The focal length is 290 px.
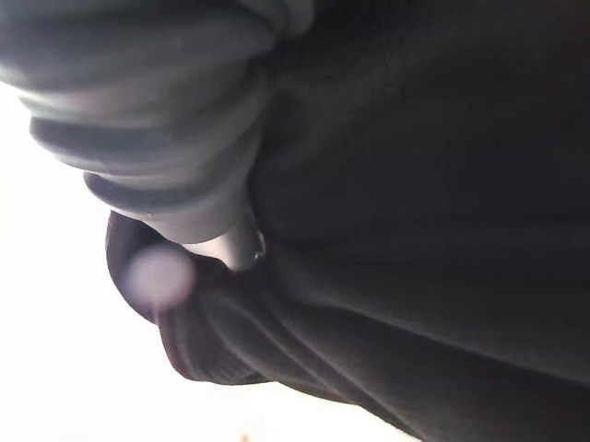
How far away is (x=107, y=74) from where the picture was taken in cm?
4.4

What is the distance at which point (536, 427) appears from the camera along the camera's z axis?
0.215 ft

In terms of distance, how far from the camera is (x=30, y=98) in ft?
0.16

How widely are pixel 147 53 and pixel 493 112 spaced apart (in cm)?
6.8

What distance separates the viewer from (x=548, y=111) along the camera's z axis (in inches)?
2.26

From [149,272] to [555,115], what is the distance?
0.367 feet

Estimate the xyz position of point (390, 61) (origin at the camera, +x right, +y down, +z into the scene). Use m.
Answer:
(0.022, -0.036, 0.060)

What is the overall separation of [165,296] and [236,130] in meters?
0.06

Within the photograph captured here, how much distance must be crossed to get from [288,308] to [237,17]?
0.07 meters

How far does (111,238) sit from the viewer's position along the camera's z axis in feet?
0.32

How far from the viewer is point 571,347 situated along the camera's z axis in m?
0.05

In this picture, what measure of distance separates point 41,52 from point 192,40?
0.91 inches

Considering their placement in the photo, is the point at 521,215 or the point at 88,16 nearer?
the point at 88,16

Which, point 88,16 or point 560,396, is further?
point 560,396

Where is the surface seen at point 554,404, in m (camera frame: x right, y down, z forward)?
(0.062, 0.040, 0.065)

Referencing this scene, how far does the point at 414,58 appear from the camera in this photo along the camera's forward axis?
0.197ft

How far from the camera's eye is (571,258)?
0.06m

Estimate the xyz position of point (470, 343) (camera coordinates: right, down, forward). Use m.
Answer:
(0.041, 0.025, 0.064)

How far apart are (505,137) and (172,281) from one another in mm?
97

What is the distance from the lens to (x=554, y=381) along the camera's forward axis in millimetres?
67
